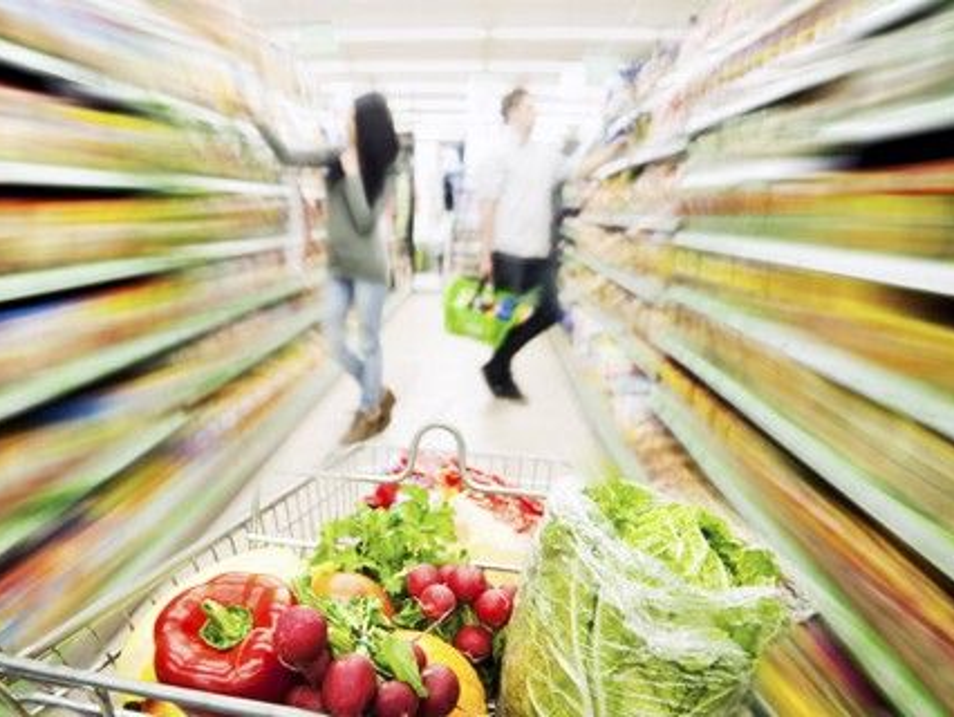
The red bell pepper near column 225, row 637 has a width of 9.0 cm.
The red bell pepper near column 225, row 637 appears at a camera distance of 49.3 cm.
